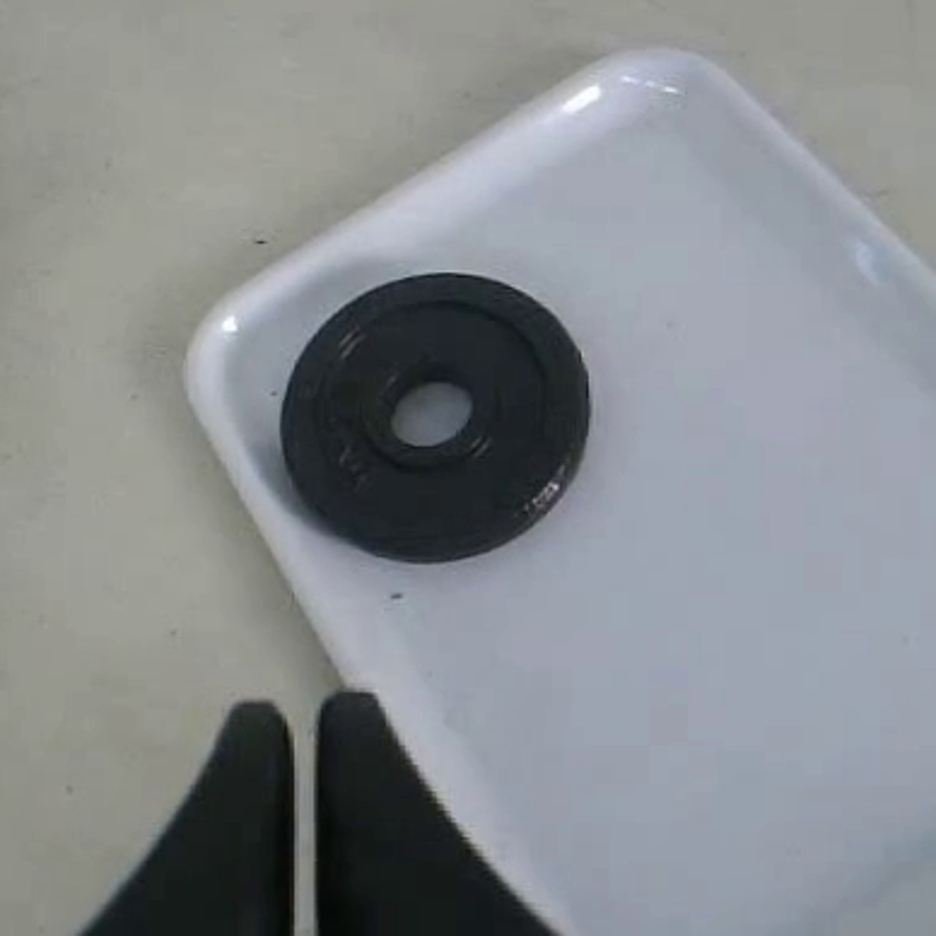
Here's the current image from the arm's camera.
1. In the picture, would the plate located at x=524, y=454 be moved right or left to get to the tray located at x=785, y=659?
Right.
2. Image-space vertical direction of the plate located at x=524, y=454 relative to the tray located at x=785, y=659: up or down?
Up.
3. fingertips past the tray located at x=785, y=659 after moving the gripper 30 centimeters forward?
Yes.
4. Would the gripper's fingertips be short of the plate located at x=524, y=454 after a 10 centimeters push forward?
Yes.
